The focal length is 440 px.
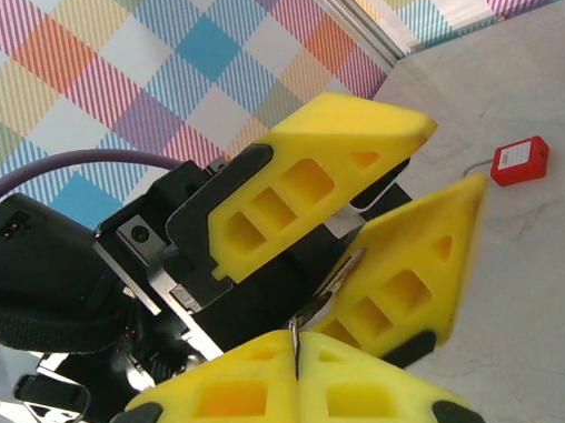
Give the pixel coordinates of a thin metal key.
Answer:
(327, 285)

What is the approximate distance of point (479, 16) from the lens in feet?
2.242

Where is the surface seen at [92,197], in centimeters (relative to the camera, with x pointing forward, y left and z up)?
(71.2, 30.8, 2.4)

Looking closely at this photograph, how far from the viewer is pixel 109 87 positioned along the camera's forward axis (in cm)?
70.8

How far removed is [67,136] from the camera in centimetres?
69.0

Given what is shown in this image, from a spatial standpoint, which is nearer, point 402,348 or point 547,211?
point 402,348

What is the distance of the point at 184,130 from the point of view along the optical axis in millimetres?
758

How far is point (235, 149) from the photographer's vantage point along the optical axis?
798mm

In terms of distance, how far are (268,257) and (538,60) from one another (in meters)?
0.539

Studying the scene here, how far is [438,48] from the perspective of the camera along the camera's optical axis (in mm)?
737

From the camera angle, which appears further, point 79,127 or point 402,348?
point 79,127

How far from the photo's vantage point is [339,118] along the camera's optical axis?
0.323ft

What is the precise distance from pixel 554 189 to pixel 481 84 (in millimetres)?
244

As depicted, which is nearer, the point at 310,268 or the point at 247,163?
the point at 247,163

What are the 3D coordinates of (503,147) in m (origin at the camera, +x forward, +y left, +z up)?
(0.437, -0.225, 0.066)

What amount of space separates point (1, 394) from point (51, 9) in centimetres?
63.3

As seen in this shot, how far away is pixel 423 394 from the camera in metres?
0.066

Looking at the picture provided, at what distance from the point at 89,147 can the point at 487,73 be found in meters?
0.608
